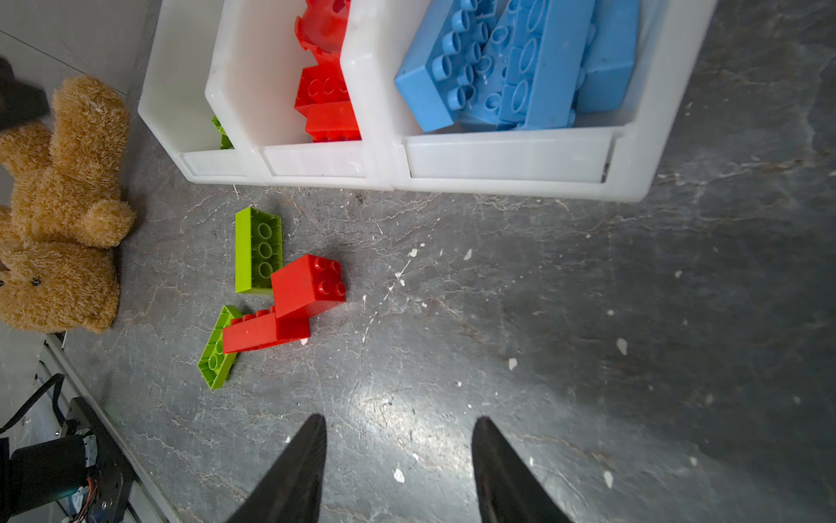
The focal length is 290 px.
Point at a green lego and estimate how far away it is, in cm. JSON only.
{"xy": [259, 258], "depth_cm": 23.9}
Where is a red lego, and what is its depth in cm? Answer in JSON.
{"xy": [309, 289], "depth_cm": 19.3}
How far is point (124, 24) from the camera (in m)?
0.521
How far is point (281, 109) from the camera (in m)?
0.223
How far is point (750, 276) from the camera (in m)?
0.121
